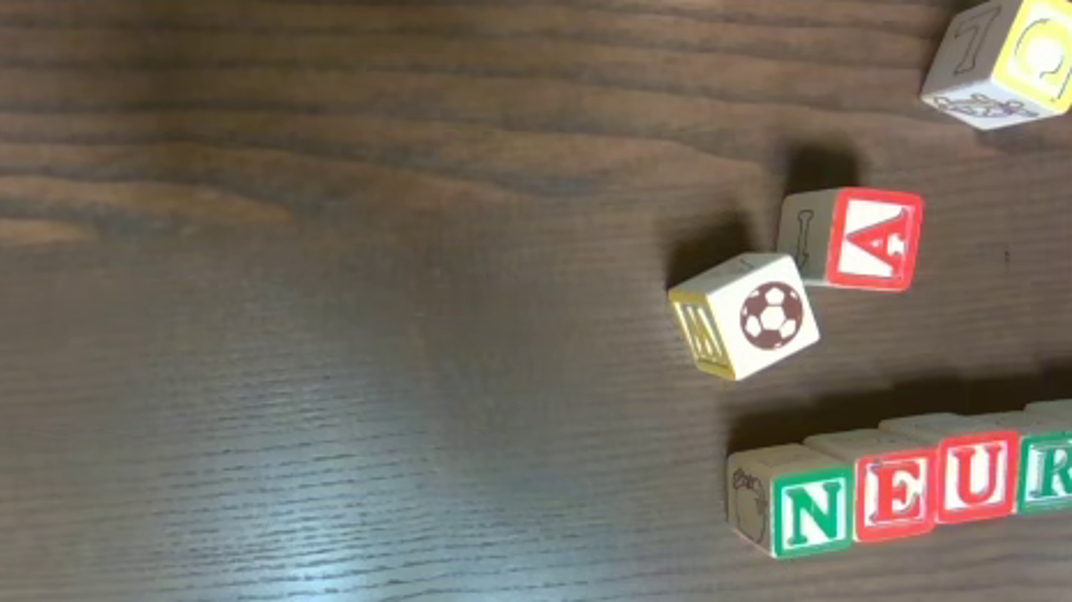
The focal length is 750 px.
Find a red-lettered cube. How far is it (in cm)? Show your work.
Position in the image: (847, 227)
Edge pixels: (844, 286), (854, 187)
Span in pixels = √((854 − 844)² + (286 − 187)²) = 100 px
Actual span ≈ 3.0 cm
Depth = focal length × actual span / span in pixels = 750 × 3.0 / 100 = 22.5 cm
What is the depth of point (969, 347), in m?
0.276
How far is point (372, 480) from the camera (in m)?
0.256
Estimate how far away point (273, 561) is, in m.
0.257
